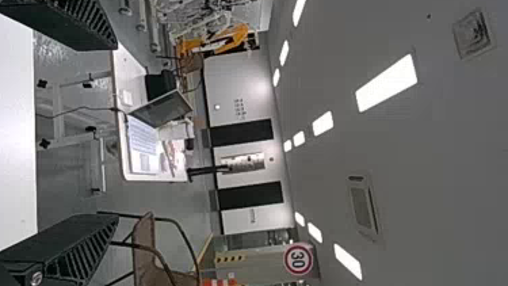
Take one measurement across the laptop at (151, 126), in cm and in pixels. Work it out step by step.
Actual span ≈ 35.0 cm
Edges: (130, 167), (171, 90)
Span in the image = √((171 − 130)² + (167 − 90)²) = 87 px
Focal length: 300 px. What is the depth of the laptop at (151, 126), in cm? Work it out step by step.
Distance from the camera = focal length × actual span ÷ span in the image = 300 × 35.0 ÷ 87 = 120.7 cm
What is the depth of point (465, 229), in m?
2.201
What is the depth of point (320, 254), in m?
6.965
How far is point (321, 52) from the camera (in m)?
4.876
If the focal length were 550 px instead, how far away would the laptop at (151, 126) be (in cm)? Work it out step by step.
Distance from the camera = focal length × actual span ÷ span in the image = 550 × 35.0 ÷ 87 = 221.3 cm
